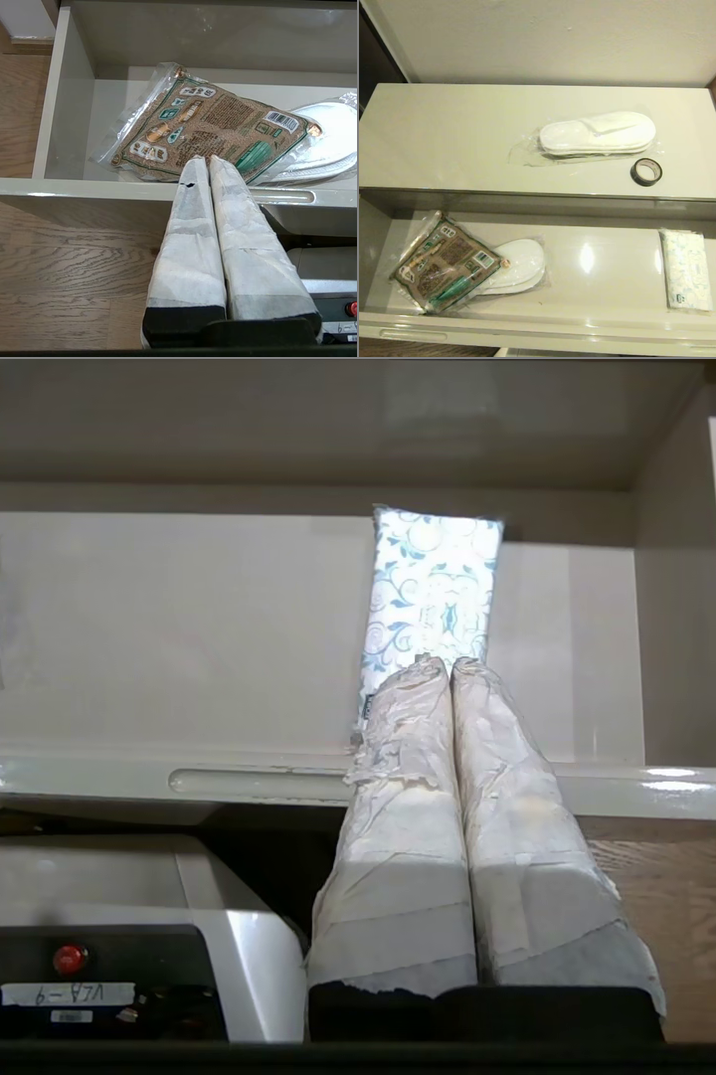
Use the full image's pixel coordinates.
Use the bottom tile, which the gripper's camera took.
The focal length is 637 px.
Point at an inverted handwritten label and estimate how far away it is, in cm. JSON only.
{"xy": [66, 995], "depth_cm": 61.9}
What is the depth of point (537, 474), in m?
0.546
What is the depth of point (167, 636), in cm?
55.2
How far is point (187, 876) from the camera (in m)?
0.639
